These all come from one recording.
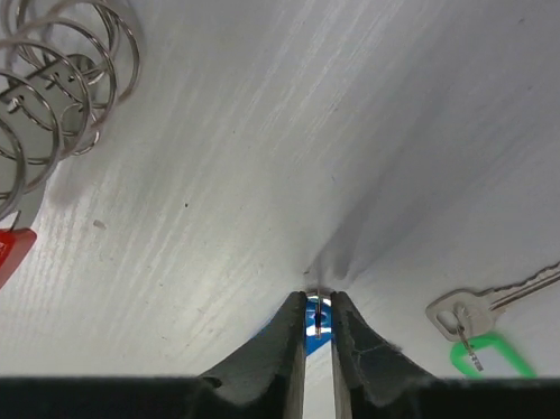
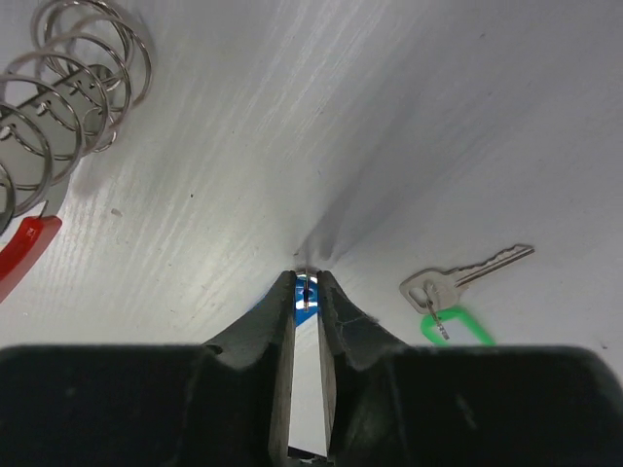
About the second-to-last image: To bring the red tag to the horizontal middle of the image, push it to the right.
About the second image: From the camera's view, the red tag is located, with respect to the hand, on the left.
